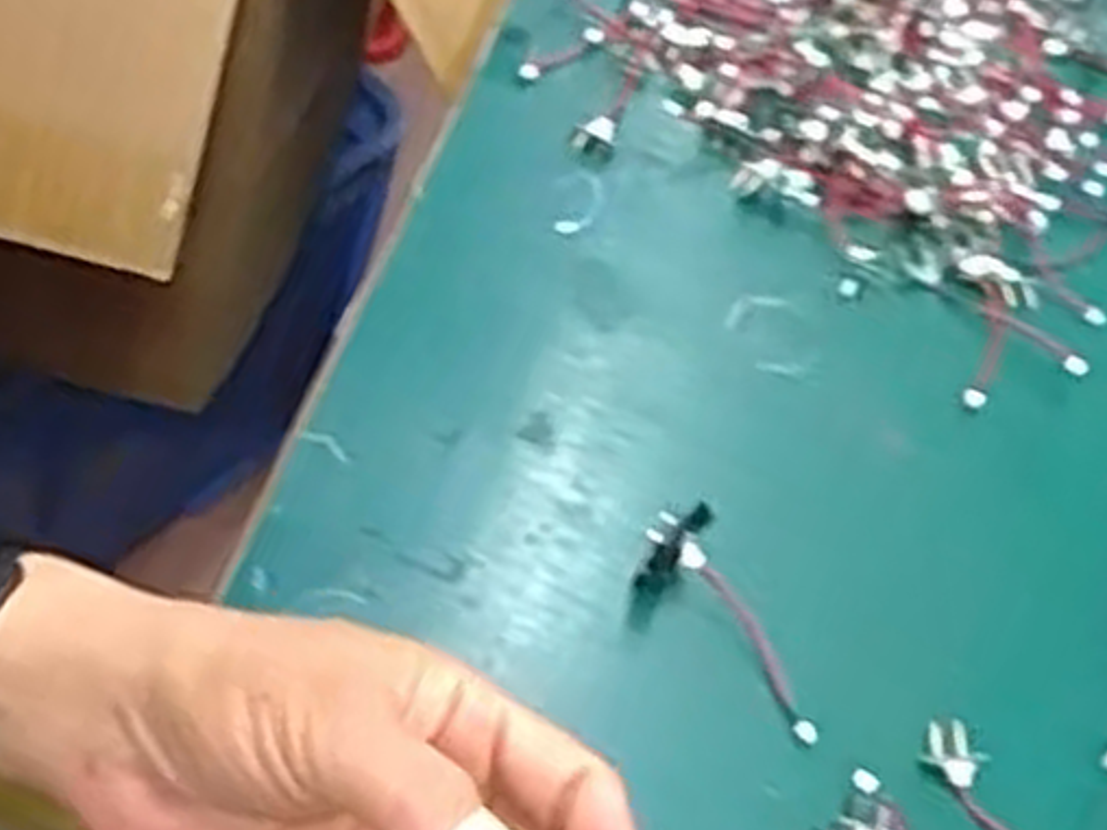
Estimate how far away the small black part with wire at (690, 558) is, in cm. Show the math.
Endpoints: (691, 505), (806, 747)
Physical size ≈ 7.1 cm
Size in the image = √((806 − 691)² + (747 − 505)²) = 268 px
Focal length ≈ 1670 px
Distance from the camera = focal length × physical size ÷ size in the image = 1670 × 7.1 ÷ 268 = 44.2 cm
